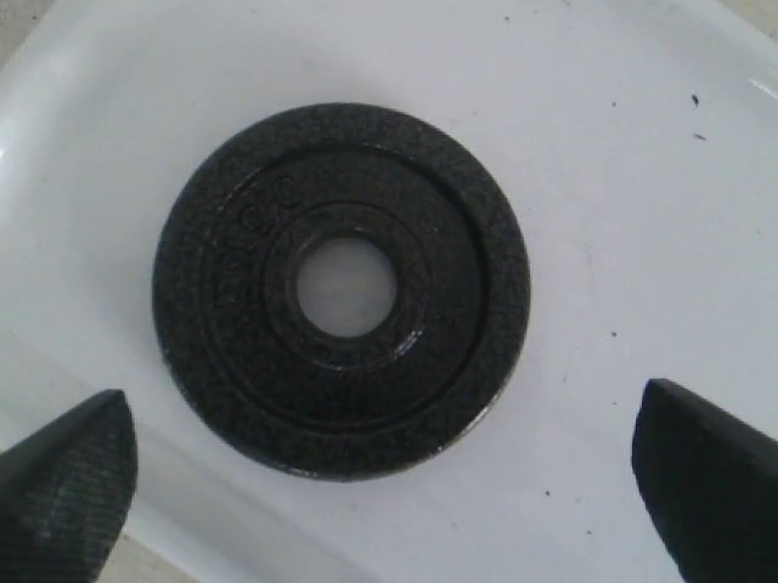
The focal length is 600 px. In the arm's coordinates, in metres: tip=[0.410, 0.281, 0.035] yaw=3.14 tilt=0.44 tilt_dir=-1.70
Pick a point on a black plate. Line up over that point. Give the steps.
Black plate: pixel (343, 288)
Spot straight below the gripper: (376, 406)
Offset right in the image: about -0.009 m
Offset up in the image: about 0.028 m
Image right, in the arm's axes = (cos(yaw), sin(yaw)) = (cos(3.14), sin(3.14)) = (-1.000, 0.002)
Image up, in the arm's axes = (-sin(yaw), cos(yaw)) = (-0.002, -1.000)
Move = offset right * image right + offset up * image up = -0.009 * (-1.000, 0.002) + 0.028 * (-0.002, -1.000) = (0.009, -0.028) m
Target = tip + move = (0.410, 0.281) + (0.009, -0.028) = (0.419, 0.253) m
Distance to move = sqrt(0.009^2 + (-0.028)^2) = 0.029 m
Lined up to begin with (within 0.02 m)? 0.029 >= 0.02, so no
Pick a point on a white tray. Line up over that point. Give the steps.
White tray: pixel (632, 182)
Spot straight below the gripper: (376, 406)
Offset right in the image: about 0.071 m
Offset up in the image: about 0.060 m
Image right, in the arm's axes = (cos(yaw), sin(yaw)) = (cos(3.14), sin(3.14)) = (-1.000, 0.002)
Image up, in the arm's axes = (-sin(yaw), cos(yaw)) = (-0.002, -1.000)
Move = offset right * image right + offset up * image up = 0.071 * (-1.000, 0.002) + 0.060 * (-0.002, -1.000) = (-0.071, -0.060) m
Target = tip + move = (0.410, 0.281) + (-0.071, -0.060) = (0.339, 0.221) m
Distance to move = sqrt((-0.071)^2 + (-0.060)^2) = 0.093 m
Lined up to begin with (within 0.02 m)? 0.093 >= 0.02, so no
